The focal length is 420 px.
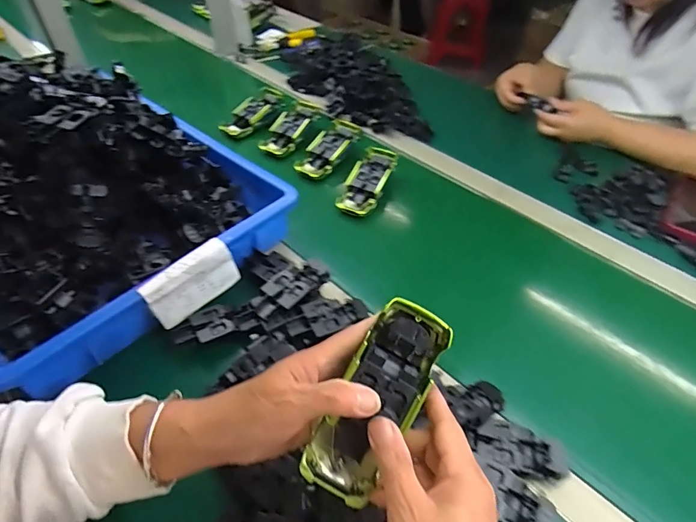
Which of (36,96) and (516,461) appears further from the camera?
(36,96)

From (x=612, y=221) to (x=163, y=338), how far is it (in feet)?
2.119

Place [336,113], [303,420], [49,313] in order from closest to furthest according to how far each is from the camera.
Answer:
[303,420] < [49,313] < [336,113]

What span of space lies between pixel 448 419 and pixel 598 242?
477 millimetres

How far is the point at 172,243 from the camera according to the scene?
54.1cm

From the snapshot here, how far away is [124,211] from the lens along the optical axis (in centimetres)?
52.3

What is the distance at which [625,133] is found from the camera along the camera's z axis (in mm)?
748

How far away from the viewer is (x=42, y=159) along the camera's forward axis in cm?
49.3

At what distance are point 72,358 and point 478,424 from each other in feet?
1.294

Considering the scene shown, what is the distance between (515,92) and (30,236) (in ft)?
2.819

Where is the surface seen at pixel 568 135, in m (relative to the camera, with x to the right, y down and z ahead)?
(0.410, -0.234, 0.780)

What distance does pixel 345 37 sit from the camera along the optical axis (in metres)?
1.081

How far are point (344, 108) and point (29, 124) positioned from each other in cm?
50.6

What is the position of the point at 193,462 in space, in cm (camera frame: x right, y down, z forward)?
(-10.7, 14.0, 29.2)

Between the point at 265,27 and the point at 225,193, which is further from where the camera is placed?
the point at 265,27

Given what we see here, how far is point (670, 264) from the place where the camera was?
23.08 inches

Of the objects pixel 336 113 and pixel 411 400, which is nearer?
pixel 411 400

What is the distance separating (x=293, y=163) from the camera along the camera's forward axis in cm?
72.2

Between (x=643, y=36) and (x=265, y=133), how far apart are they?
2.454ft

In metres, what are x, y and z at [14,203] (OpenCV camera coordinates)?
(-0.398, -0.068, 0.501)

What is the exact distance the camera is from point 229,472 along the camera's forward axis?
364mm

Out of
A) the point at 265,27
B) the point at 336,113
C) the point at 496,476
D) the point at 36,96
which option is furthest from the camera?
the point at 265,27

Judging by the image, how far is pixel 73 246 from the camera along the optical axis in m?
0.496
